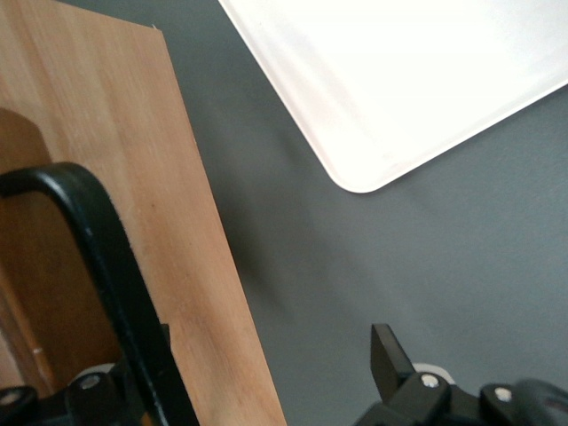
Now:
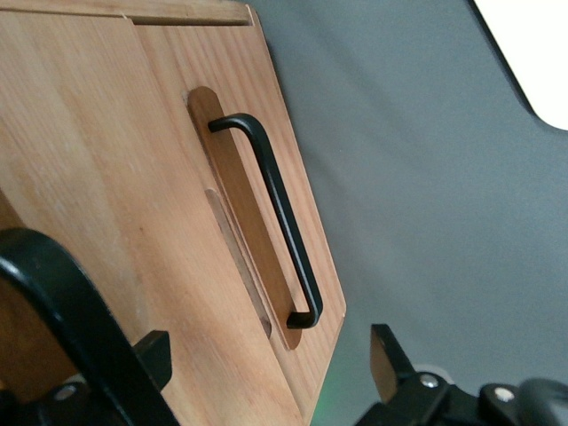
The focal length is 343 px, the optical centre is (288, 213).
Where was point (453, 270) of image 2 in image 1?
[304, 303]
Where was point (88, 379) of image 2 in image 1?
on the gripper
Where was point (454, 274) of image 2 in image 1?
[305, 307]
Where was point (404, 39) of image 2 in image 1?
[245, 120]
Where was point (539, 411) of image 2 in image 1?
on the gripper
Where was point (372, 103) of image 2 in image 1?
[230, 165]
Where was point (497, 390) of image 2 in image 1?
on the gripper
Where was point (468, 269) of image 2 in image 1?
[314, 302]
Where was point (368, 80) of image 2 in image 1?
[225, 147]
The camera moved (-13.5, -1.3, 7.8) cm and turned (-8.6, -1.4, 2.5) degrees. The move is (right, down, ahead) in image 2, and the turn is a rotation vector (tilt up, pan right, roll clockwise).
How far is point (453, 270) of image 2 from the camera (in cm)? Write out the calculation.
Same point in image 1: (304, 303)
Lens distortion: small
Without the rotation = (304, 303) rotated by (8.6, 1.4, -2.5) degrees = (315, 249)
Disparity in x = 315 - 453 = -138 px
Pixels from centre = 315 - 288 = 27 px
Depth = (focal length * move right - pixels from centre * move ahead) / disparity = (343 * (-13.5) - 27 * 7.8) / (-138) = (-4630.5 - 210.6) / (-138) = -4841.1 / (-138) = 35.1 cm
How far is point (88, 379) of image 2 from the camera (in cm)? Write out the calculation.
Same point in image 1: it moves with the camera, so can't triangulate
Depth by eye: about 8.1 cm
